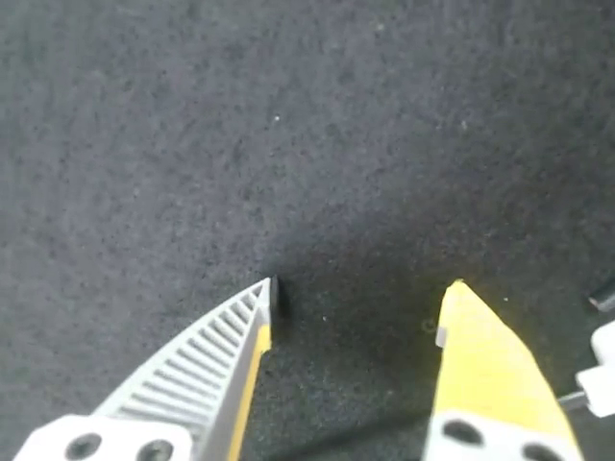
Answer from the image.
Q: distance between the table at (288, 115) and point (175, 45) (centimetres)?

about 3.2 centimetres

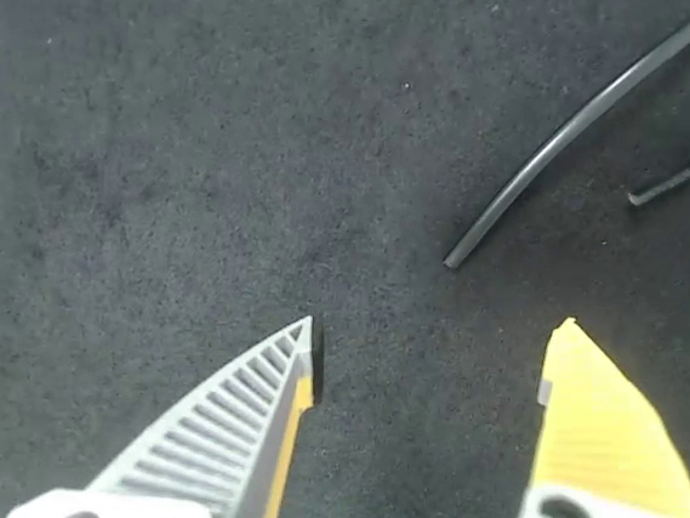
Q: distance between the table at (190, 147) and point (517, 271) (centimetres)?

about 10.9 centimetres

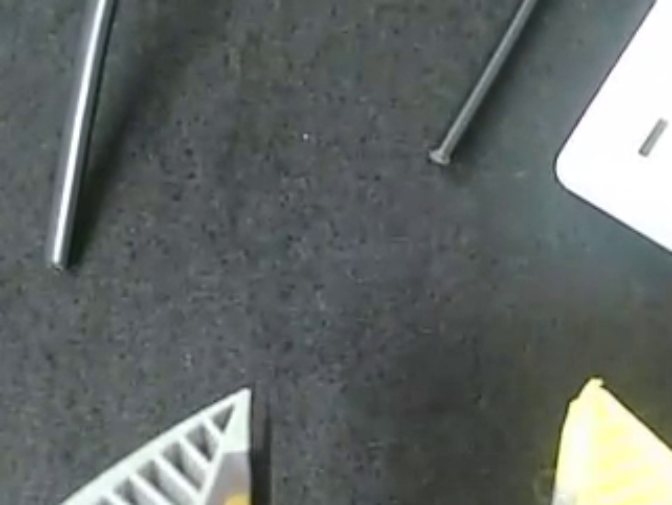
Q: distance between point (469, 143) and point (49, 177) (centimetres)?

about 7.2 centimetres

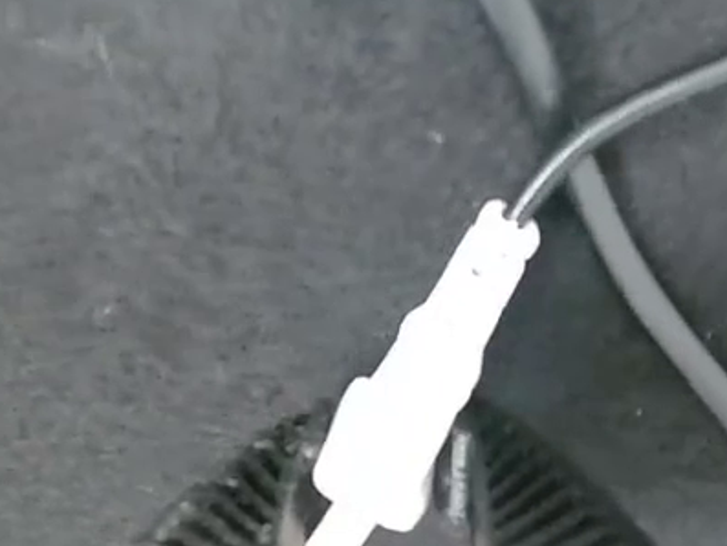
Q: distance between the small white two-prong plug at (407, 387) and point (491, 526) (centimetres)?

about 2.0 centimetres

